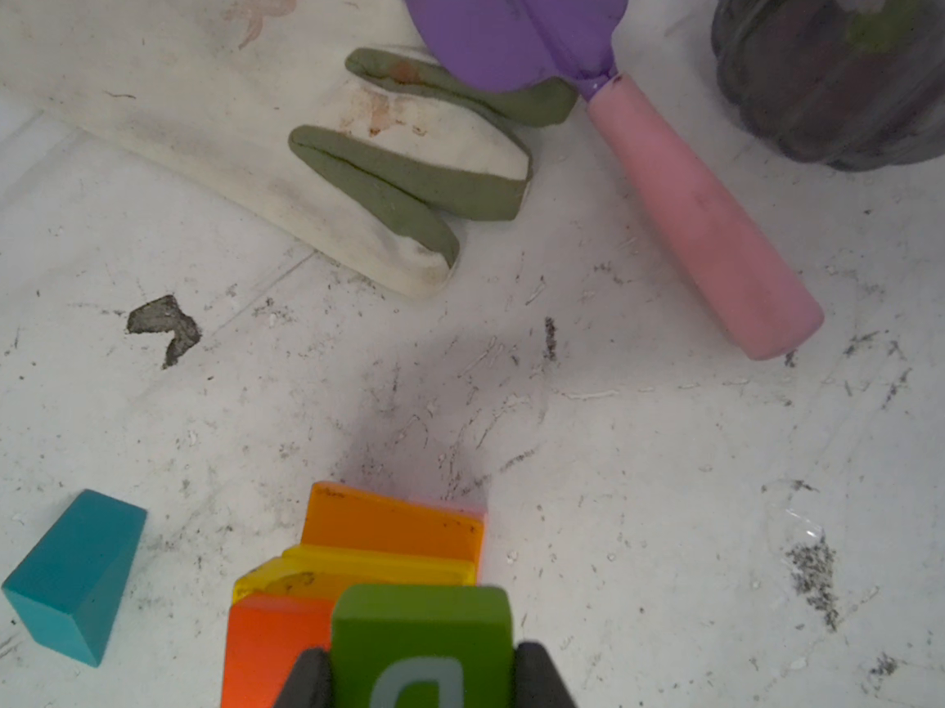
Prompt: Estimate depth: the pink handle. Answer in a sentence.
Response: The distance between the lens and the pink handle is 17.8 cm.

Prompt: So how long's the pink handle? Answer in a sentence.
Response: Along its longest axis, the pink handle measures 10.1 cm.

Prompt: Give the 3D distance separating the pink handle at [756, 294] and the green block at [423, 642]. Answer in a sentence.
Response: The direct distance between the pink handle at [756, 294] and the green block at [423, 642] works out to 15.4 cm.

